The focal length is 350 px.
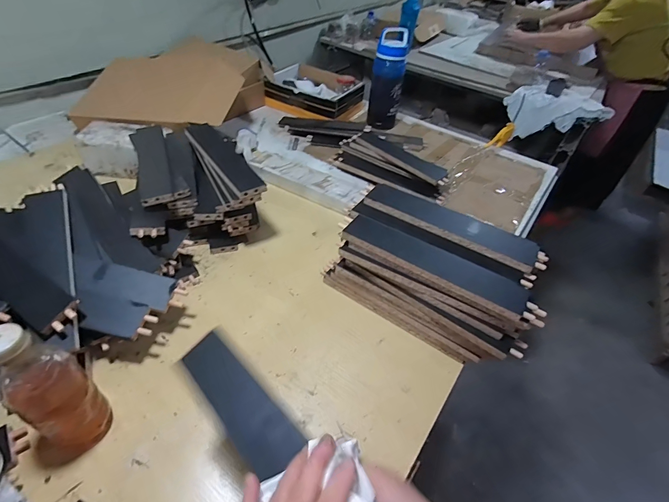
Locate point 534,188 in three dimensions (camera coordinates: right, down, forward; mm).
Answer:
(591, -183, 1042)

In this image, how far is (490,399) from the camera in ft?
4.831

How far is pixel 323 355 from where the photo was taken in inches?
23.02

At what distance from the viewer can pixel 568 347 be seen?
168.1cm

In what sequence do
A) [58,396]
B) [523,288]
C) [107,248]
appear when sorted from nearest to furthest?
[58,396] → [523,288] → [107,248]

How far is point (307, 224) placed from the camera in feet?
2.692

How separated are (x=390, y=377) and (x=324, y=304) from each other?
17.5cm

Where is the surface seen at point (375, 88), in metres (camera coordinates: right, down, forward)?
(0.137, -0.536, 1.163)

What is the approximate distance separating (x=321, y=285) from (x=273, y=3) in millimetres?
1516

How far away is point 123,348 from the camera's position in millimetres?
573

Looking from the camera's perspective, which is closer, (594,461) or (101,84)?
(101,84)

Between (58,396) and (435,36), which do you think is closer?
(58,396)

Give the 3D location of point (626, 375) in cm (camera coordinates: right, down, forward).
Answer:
(135.5, 57.6, 163.3)

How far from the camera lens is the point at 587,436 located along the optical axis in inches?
56.75

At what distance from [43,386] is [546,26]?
9.002ft

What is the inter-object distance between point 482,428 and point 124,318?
1.394 meters

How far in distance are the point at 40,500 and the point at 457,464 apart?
1.279 meters

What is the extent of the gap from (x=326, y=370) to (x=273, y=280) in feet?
0.697

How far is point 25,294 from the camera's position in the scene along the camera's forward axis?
19.57 inches

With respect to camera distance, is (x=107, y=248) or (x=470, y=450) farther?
(x=470, y=450)

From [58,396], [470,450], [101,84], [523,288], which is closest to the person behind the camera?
[58,396]

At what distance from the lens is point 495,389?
4.933ft

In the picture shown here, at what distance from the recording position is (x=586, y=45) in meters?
1.727
